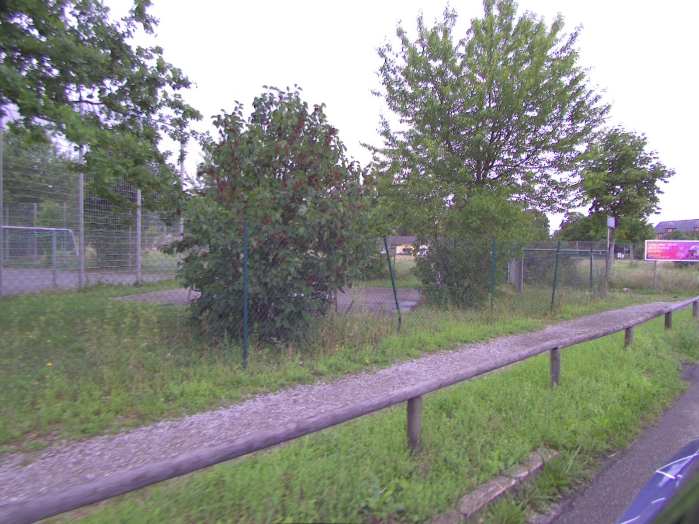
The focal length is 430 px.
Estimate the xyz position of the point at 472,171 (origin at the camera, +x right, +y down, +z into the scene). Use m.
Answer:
(4.10, -2.93, 14.83)

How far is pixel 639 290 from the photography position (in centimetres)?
1827

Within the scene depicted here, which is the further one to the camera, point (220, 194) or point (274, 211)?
point (220, 194)

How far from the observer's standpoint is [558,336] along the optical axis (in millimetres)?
8477

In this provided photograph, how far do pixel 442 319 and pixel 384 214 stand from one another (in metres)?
12.4

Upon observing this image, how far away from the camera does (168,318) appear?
27.7ft

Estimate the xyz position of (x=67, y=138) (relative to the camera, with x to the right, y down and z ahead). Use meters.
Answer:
(-3.50, -1.48, 5.16)

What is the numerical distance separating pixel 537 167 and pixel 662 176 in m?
8.19

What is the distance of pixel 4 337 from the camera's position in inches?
249

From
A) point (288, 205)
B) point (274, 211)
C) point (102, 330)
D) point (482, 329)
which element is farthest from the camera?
point (482, 329)

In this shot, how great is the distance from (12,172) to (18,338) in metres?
7.51

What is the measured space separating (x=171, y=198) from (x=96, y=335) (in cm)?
249

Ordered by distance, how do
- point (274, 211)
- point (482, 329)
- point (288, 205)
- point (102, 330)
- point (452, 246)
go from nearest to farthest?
1. point (274, 211)
2. point (288, 205)
3. point (102, 330)
4. point (482, 329)
5. point (452, 246)

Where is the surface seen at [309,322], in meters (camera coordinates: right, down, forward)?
(-0.67, 0.97, 7.18)

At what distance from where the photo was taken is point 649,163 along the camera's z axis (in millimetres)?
19394

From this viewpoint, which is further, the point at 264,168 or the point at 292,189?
the point at 264,168

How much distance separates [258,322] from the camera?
718 cm

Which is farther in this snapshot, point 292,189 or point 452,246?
point 452,246

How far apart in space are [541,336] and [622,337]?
1536 mm

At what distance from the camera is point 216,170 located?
7116 millimetres

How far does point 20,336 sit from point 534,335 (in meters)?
8.72

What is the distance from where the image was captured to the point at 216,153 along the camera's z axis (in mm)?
6428

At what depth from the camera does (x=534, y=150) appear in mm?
15780
